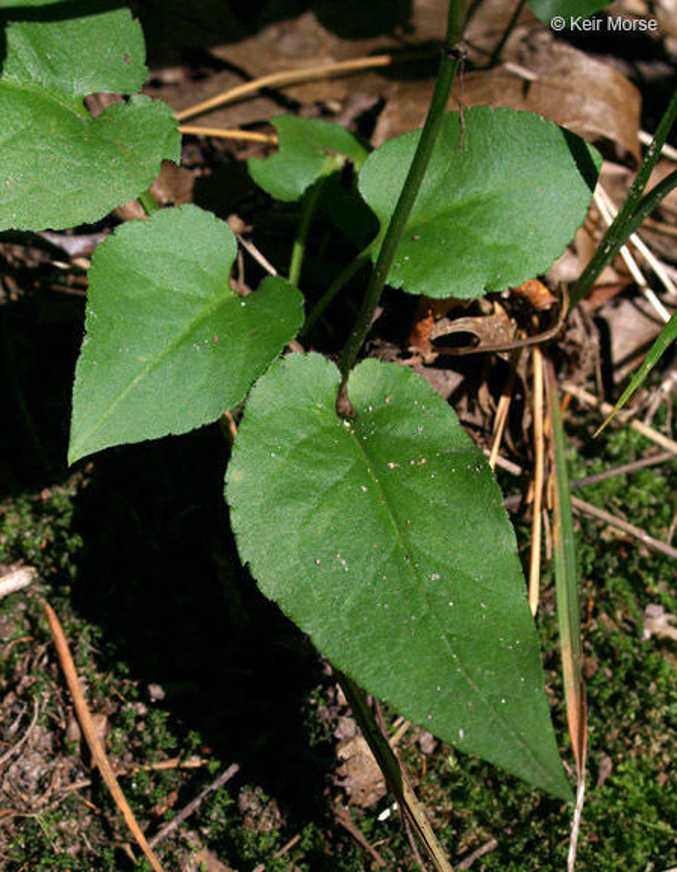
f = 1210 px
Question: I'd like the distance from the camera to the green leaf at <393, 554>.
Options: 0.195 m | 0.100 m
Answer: 0.195 m

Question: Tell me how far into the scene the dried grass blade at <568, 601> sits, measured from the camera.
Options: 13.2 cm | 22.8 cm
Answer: 22.8 cm

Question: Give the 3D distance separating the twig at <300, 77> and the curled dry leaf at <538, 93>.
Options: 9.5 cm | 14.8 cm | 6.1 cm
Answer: 6.1 cm

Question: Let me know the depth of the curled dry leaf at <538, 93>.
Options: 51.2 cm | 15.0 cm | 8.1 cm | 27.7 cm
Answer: 27.7 cm

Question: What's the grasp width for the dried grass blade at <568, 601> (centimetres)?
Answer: 0.3 cm

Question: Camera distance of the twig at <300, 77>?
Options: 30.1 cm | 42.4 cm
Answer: 30.1 cm

